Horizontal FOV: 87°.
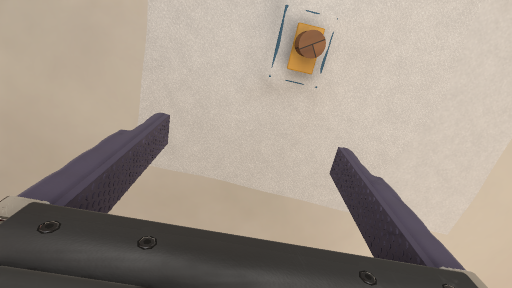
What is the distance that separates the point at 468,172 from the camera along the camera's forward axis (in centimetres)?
47.6

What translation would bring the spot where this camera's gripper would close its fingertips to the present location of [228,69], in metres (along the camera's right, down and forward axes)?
(-0.040, -0.116, 0.207)

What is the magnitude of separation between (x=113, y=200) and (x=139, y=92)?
1.120 ft

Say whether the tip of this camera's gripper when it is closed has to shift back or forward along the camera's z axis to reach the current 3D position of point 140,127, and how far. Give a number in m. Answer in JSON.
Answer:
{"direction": "back", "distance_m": 0.044}

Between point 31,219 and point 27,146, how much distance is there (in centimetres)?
52.0

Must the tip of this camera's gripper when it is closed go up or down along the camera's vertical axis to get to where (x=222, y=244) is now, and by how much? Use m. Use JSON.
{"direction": "down", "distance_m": 0.026}

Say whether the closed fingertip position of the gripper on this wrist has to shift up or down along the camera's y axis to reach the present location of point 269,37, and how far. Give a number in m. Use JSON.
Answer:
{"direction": "up", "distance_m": 0.154}

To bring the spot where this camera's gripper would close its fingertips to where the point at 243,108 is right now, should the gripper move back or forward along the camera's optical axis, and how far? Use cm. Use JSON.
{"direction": "forward", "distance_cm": 22.8}

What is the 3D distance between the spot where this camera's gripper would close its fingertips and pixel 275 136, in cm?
24.8

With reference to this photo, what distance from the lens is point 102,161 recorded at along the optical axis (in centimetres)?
11.9

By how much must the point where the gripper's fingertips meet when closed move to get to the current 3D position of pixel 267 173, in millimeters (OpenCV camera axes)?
(23, 52, 270)

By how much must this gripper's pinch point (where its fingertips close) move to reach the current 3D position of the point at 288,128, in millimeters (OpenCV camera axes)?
(56, -26, 236)

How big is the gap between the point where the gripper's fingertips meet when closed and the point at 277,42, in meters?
0.229

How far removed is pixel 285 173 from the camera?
47.8cm

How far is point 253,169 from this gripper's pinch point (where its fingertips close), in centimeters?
27.1

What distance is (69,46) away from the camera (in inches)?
15.95

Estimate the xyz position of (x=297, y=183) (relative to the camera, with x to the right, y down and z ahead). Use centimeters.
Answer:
(7.5, 7.1, 48.6)

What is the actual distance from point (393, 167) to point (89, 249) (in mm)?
497

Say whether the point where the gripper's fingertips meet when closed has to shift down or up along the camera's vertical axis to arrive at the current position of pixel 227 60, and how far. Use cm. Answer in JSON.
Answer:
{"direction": "up", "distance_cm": 12.8}

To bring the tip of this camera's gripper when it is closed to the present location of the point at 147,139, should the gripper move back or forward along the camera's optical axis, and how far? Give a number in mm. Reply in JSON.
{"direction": "back", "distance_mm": 48}
